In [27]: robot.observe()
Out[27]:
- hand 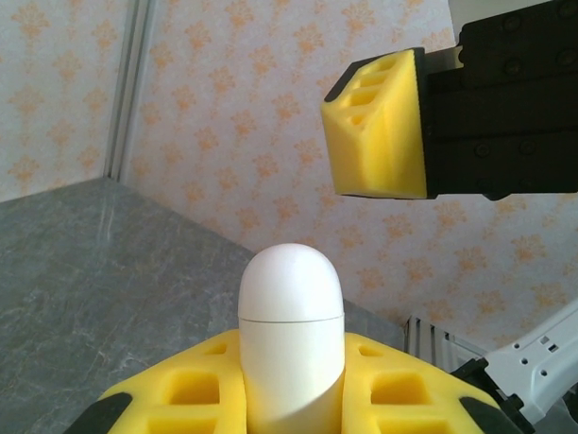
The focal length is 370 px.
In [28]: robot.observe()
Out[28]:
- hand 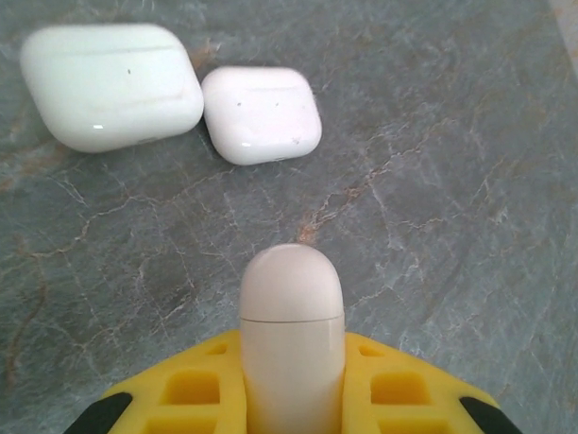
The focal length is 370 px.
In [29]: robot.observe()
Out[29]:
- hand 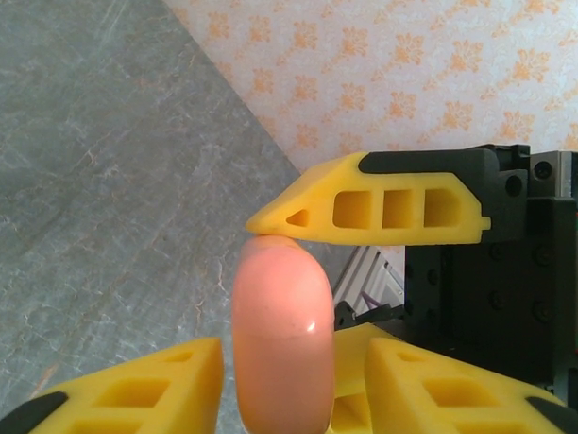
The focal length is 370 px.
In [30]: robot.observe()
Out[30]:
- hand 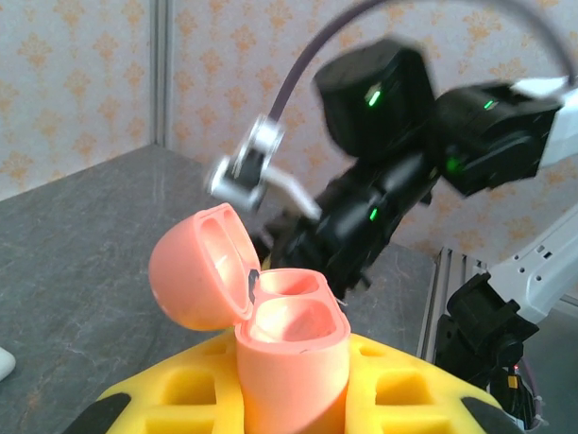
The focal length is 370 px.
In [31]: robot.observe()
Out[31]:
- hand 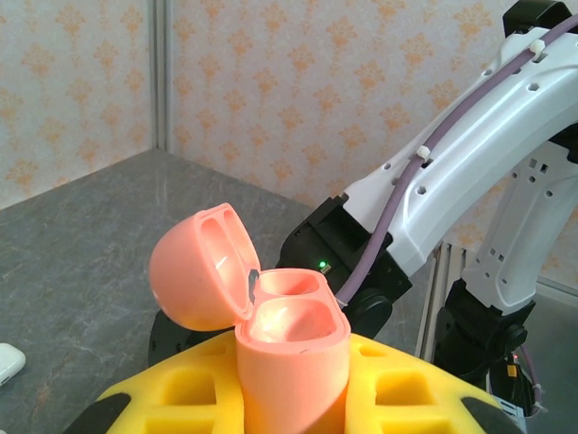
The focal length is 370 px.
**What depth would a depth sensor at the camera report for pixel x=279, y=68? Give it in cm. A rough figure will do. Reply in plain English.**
That's 77 cm.

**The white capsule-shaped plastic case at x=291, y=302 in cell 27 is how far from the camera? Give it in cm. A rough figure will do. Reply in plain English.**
The white capsule-shaped plastic case at x=291, y=302 in cell 27 sits about 7 cm away.

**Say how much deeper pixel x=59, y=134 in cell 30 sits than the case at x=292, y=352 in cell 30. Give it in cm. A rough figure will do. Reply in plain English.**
Around 65 cm deeper.

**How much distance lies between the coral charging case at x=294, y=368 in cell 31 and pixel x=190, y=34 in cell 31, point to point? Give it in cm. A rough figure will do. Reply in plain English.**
I'd say 89 cm.

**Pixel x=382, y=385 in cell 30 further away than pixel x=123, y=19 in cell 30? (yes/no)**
no

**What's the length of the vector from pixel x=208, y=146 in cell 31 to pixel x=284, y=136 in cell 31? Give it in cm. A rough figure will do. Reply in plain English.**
22 cm or so.

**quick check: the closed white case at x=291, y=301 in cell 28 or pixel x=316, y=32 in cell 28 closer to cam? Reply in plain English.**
The closed white case at x=291, y=301 in cell 28 is the nearer one.

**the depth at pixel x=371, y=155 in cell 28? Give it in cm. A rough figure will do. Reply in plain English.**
The depth is 23 cm.

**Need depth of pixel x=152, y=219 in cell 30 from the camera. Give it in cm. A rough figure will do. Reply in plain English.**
Depth: 66 cm.

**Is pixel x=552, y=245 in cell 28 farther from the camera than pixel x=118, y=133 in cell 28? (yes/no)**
yes

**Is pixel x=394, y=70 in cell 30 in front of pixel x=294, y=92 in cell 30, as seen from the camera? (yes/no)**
yes

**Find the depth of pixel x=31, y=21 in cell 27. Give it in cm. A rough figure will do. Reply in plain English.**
I'd estimate 56 cm.

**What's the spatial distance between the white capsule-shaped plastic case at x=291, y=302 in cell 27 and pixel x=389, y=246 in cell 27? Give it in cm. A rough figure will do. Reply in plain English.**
Roughly 67 cm in a straight line.

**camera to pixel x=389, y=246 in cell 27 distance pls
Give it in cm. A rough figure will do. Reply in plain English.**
About 71 cm from the camera.

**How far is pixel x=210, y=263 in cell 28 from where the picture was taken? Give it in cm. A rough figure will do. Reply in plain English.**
That's 16 cm.

